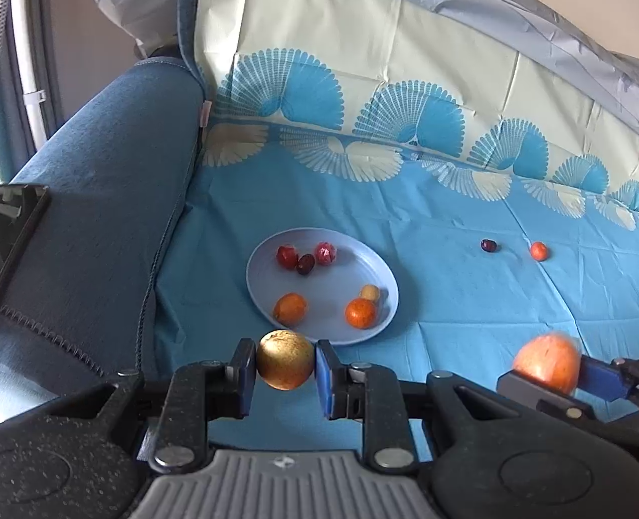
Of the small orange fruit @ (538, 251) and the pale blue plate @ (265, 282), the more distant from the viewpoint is the small orange fruit.
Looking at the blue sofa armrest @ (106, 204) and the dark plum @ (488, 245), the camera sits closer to the blue sofa armrest.
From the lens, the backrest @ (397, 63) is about 70.5 cm away.
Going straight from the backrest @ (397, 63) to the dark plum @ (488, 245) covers 41.7 cm.
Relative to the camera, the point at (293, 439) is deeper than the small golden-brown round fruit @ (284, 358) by 21.2 cm.
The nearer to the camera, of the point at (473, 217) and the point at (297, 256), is the point at (297, 256).
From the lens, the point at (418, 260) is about 58.4 cm away.
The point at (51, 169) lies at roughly 31.2 cm from the camera.
